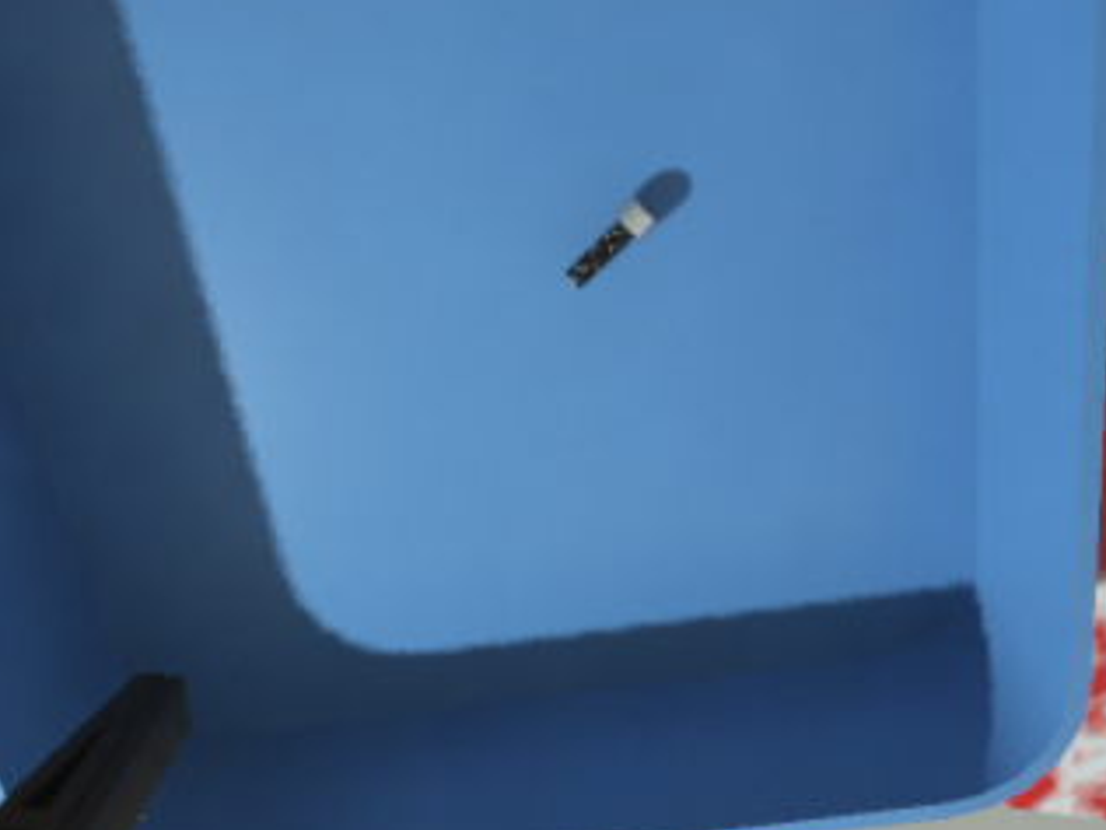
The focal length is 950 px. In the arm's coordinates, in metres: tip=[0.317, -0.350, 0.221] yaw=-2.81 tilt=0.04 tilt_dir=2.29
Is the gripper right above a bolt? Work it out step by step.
Bolt: pixel (614, 239)
Spot straight below the gripper: (632, 290)
Error right in the picture: about -0.006 m
Error up in the picture: about 0.015 m
Picture right, in the arm's axes = (cos(yaw), sin(yaw)) = (cos(-2.81), sin(-2.81)) = (-0.946, -0.326)
Picture up, in the arm's axes = (-sin(yaw), cos(yaw)) = (0.326, -0.946)
Move = error right * picture right + error up * picture up = -0.006 * (-0.946, -0.326) + 0.015 * (0.326, -0.946) = (0.011, -0.012) m
New position = tip + move = (0.317, -0.350) + (0.011, -0.012) = (0.328, -0.362) m
Length of the move = sqrt(0.011^2 + (-0.012)^2) = 0.016 m
Lined up (within 0.02 m)? 0.016 < 0.02, so yes
